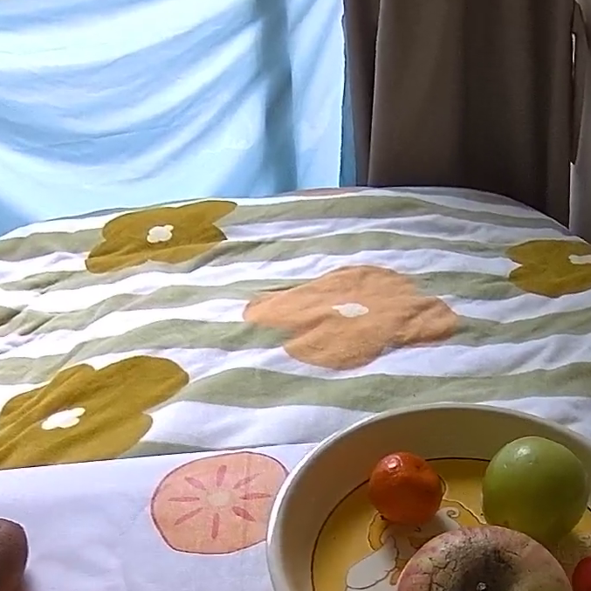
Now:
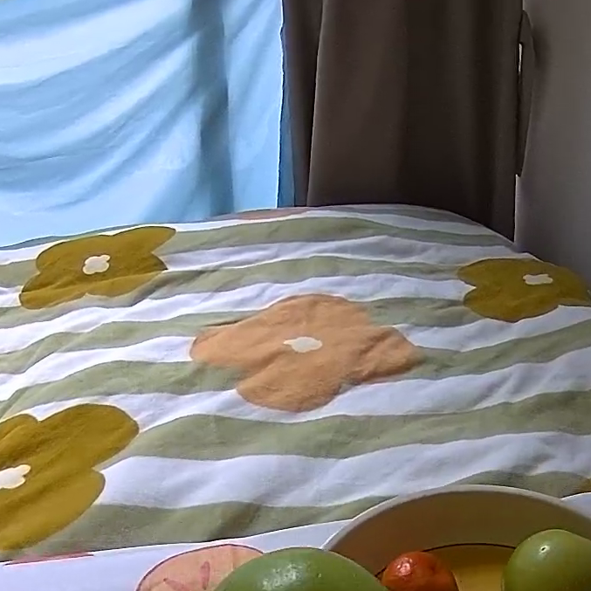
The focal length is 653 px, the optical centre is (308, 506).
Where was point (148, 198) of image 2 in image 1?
[215, 175]
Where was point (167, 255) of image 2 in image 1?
[227, 227]
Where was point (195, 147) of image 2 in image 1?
[260, 127]
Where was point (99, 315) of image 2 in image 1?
[159, 279]
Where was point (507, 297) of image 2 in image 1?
[551, 274]
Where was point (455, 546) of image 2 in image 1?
[450, 459]
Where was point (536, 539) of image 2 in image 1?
[517, 443]
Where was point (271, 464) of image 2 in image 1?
[310, 414]
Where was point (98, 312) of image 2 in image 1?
[158, 277]
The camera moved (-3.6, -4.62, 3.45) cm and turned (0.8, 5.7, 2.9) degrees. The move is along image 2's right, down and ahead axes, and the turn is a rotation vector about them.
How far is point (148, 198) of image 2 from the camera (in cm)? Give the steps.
Match in image 1: (215, 175)
Lens distortion: too large to triangulate
Depth ~ 137.6 cm
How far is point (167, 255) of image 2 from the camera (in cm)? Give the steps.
Match in image 1: (227, 227)
Lens distortion: too large to triangulate
Depth ~ 104.1 cm
